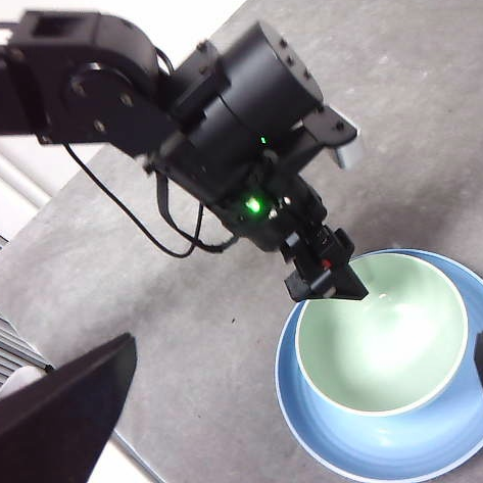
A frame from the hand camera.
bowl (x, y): column 389, row 334
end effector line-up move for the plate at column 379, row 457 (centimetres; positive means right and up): (5.5, -20.9)
